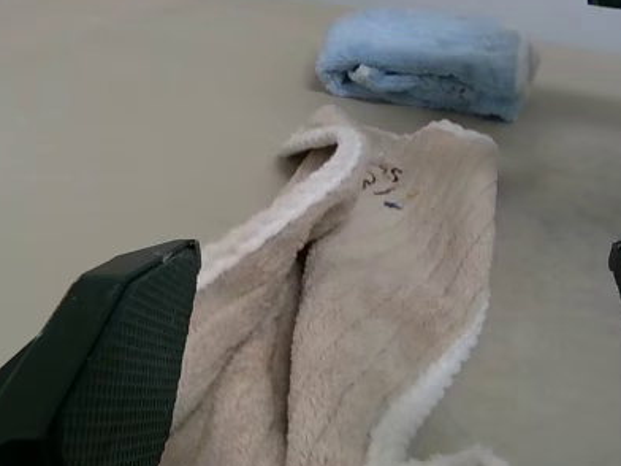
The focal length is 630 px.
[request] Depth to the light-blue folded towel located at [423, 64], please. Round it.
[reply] 17 inches
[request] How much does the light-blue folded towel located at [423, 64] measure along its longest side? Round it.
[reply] 6 inches
